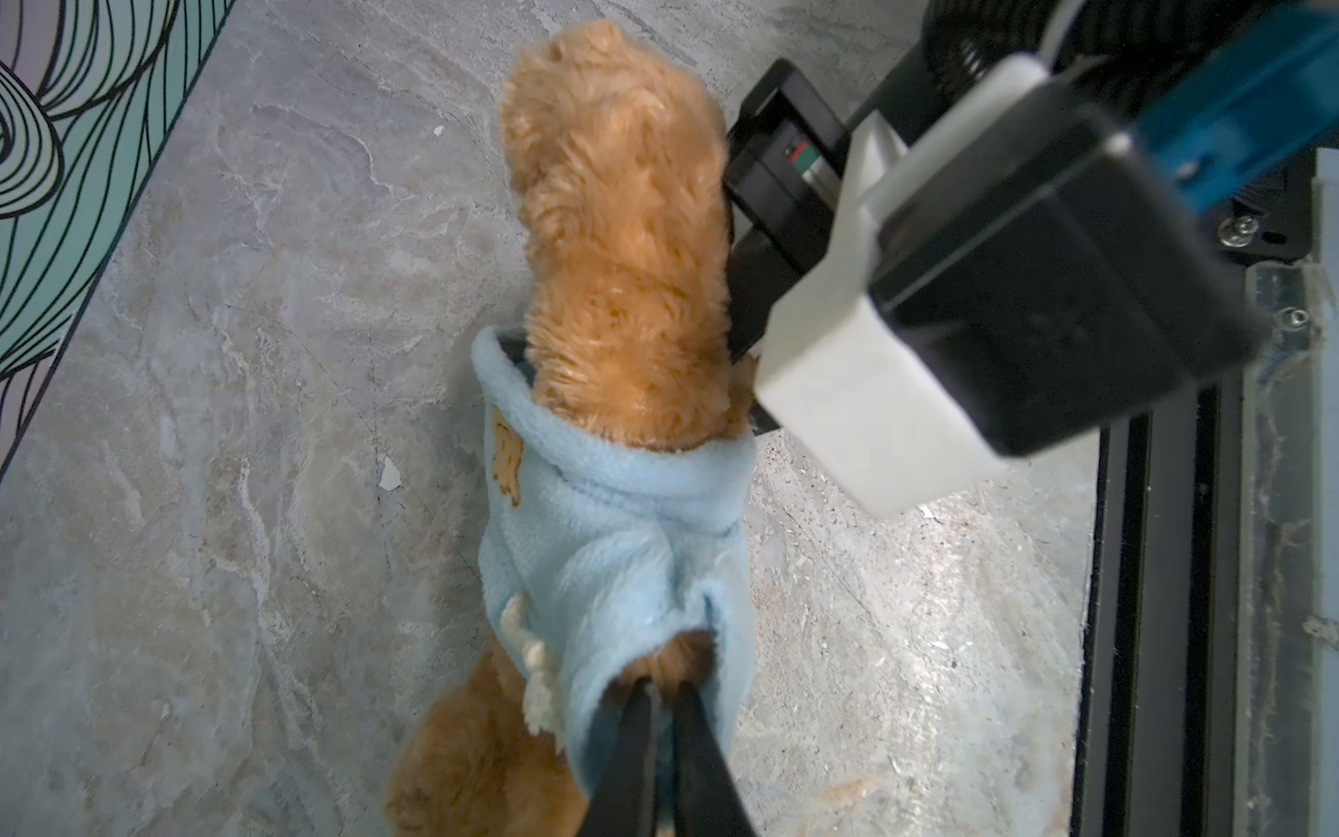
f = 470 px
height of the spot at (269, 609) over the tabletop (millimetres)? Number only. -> 0
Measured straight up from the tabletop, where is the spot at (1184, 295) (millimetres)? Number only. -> 223
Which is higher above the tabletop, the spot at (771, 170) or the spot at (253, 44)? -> spot at (771, 170)
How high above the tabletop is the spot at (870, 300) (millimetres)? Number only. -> 216
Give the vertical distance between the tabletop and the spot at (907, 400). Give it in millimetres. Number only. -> 211
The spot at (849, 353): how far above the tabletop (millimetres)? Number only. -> 213
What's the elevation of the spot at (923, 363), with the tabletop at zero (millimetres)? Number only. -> 213
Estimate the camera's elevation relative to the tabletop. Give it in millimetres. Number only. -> 273
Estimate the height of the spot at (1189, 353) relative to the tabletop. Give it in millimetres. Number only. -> 221
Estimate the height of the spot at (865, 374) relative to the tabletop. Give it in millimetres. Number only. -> 212
